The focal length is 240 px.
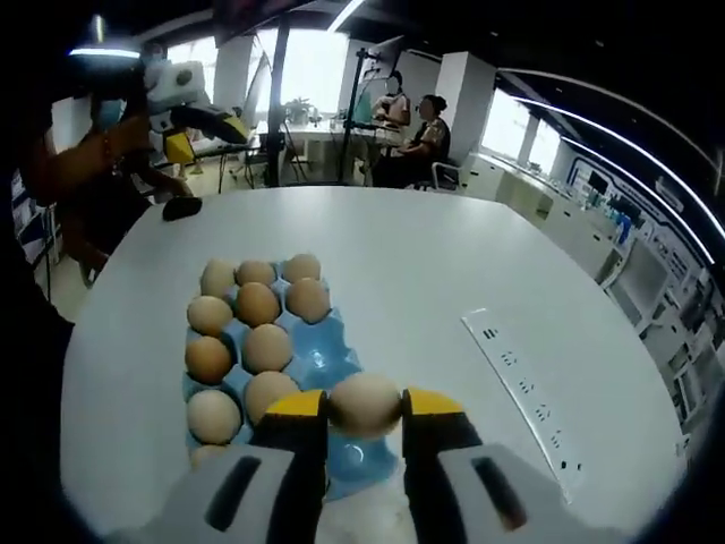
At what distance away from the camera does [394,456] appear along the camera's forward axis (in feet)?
0.424

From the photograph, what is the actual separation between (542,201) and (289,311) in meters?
3.760

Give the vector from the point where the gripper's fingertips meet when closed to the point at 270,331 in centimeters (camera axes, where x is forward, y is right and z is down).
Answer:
(3.7, -8.3, -1.6)

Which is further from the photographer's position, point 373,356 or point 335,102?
point 335,102

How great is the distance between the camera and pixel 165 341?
7.05 inches

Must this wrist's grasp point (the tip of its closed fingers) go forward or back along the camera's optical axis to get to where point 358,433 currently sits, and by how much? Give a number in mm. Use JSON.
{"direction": "back", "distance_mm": 36}

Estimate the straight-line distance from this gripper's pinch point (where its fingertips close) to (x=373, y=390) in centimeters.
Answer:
2.7

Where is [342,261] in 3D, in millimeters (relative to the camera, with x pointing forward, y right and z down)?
(331, -32, -25)

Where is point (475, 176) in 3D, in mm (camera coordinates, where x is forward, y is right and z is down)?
(2733, 1462, -1377)

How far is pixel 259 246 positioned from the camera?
12.91 inches

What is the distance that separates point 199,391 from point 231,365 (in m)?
0.035

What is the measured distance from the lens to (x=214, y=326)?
0.169 metres

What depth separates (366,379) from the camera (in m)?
0.111

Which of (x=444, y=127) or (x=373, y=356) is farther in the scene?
(x=444, y=127)

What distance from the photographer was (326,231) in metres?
0.387

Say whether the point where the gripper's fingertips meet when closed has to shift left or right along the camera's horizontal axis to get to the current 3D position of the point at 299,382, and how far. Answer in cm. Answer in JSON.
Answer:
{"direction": "left", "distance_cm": 5.8}

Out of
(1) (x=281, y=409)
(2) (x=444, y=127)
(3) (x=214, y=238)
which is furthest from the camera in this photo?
(2) (x=444, y=127)

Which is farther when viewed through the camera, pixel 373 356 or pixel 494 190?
pixel 494 190

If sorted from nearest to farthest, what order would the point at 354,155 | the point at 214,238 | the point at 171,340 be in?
the point at 171,340 < the point at 214,238 < the point at 354,155

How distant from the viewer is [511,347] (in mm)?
252

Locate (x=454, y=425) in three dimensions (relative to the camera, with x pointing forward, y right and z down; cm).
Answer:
(6.9, 3.2, 5.2)

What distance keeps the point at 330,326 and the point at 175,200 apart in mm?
453

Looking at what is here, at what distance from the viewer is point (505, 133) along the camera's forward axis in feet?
12.683

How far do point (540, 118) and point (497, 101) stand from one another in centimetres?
171.8

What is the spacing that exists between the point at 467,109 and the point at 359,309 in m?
4.209

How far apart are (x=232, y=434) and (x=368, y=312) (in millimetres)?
190

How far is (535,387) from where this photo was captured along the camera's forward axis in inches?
8.17
